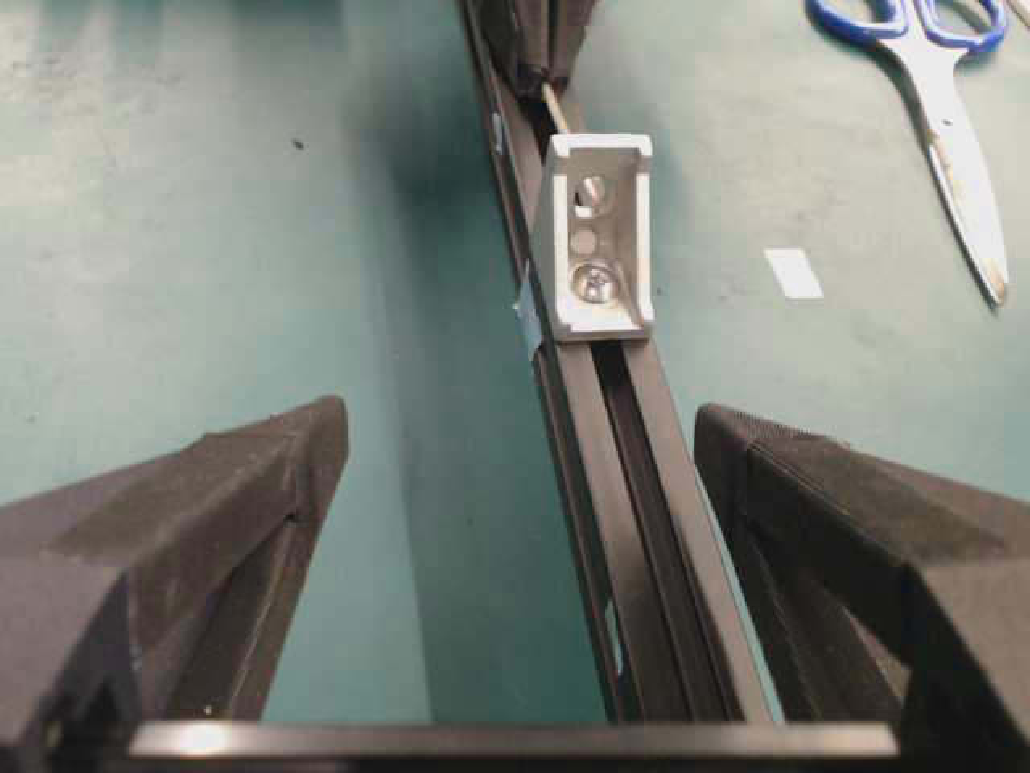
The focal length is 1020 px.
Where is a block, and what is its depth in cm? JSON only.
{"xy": [599, 234], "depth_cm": 20.0}
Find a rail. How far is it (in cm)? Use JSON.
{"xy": [644, 516], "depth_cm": 17.3}
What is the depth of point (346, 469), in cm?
21.1
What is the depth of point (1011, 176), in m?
0.30
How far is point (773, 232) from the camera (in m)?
0.28
